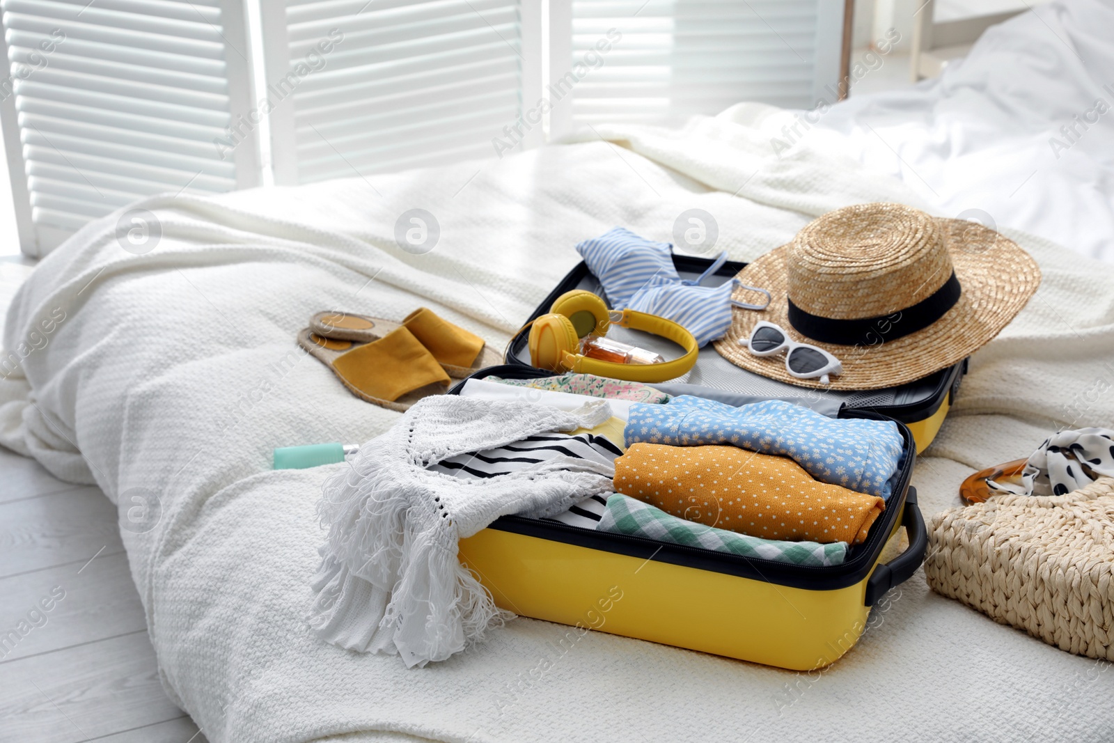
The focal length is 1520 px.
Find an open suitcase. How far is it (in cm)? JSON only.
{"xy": [711, 576], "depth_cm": 142.4}
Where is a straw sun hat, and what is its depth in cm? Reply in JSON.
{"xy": [885, 295], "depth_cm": 180.0}
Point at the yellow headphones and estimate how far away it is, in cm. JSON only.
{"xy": [596, 322], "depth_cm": 190.7}
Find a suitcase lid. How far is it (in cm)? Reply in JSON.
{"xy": [746, 380], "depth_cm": 184.8}
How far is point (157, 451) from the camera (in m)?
1.814
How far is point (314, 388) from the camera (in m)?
1.884
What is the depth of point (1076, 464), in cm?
158.6
